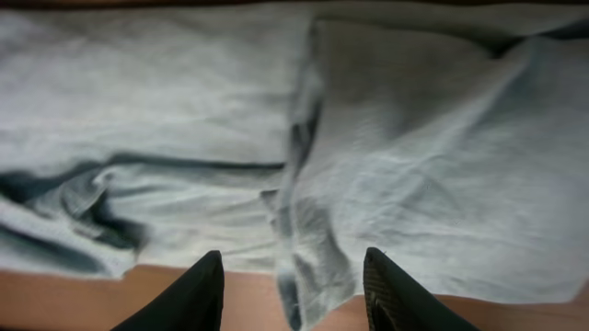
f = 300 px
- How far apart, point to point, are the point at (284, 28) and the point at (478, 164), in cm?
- 9.7 centimeters
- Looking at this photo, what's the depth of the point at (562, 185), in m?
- 0.125 meters
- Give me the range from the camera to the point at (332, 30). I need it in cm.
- 11.3 centimeters
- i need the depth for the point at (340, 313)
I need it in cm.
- 22.2 centimeters
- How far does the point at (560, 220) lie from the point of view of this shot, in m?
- 0.138 meters
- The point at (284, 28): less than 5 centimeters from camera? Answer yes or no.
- no
